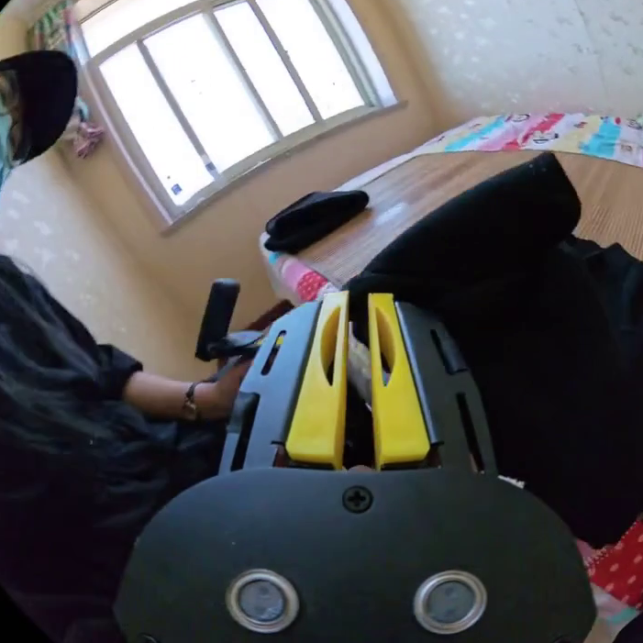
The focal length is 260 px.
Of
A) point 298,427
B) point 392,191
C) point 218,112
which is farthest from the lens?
point 218,112

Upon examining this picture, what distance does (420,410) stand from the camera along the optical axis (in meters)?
0.07

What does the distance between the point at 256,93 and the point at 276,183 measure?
661 millimetres

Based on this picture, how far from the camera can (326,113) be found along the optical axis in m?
1.47

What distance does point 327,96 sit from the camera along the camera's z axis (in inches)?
55.44

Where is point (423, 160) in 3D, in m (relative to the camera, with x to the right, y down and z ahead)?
(0.461, -0.754, 0.981)

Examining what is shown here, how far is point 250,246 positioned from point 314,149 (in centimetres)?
79.2

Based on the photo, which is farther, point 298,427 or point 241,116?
point 241,116

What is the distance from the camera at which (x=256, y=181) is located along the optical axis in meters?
1.49

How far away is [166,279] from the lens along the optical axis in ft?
5.19

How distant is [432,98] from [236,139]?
4.951 ft

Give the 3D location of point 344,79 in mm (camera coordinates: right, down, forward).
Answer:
(104, -1784, 1365)

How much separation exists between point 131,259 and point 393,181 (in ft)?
5.32

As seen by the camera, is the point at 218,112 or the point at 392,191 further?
the point at 218,112

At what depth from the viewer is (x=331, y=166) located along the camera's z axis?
157.9 centimetres

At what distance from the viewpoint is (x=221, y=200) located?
1477mm

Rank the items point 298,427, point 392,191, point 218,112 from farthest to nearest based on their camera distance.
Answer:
point 218,112 > point 392,191 > point 298,427

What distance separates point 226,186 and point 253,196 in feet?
0.63

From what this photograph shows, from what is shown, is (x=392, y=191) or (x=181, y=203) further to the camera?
(x=181, y=203)

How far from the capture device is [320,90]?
136.9 cm

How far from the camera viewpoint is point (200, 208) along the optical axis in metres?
1.46

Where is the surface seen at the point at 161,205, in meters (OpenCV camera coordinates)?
(-1.051, -0.711, 1.381)

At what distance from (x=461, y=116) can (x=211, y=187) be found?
72.96 inches
